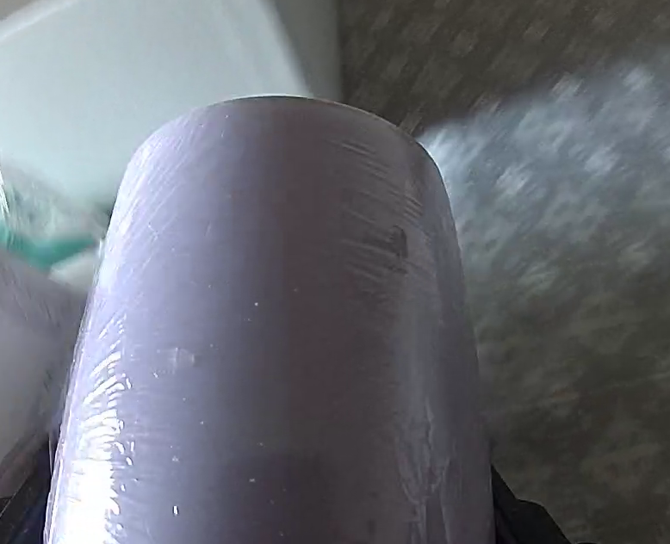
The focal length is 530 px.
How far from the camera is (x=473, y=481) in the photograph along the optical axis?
8.2 cm

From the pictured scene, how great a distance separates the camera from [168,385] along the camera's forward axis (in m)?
0.08

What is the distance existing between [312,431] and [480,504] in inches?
1.36

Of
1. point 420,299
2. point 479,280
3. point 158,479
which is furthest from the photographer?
point 479,280

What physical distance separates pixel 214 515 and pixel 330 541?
0.052ft

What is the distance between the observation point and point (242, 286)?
3.30 inches

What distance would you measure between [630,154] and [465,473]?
131mm

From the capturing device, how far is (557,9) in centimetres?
19.5

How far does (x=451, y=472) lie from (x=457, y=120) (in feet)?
0.45

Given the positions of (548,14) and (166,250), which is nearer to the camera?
(166,250)

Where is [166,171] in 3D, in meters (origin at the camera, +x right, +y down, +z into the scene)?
(-0.033, -0.020, 0.099)

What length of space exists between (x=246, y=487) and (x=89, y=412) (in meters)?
0.03

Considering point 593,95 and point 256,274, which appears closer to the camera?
point 256,274

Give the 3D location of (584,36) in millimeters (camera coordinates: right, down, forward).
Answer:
(105, -96, 184)

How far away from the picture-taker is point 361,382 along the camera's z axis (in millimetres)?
78

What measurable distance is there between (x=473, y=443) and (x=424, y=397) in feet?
0.05

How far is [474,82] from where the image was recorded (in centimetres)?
18.9

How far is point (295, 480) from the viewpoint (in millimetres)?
67

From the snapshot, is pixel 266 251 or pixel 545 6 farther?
pixel 545 6

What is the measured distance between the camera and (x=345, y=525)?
6.5 cm

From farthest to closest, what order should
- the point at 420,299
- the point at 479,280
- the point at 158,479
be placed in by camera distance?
the point at 479,280
the point at 420,299
the point at 158,479

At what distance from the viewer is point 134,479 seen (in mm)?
68

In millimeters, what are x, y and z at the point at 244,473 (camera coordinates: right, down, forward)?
(-12, 27, 67)
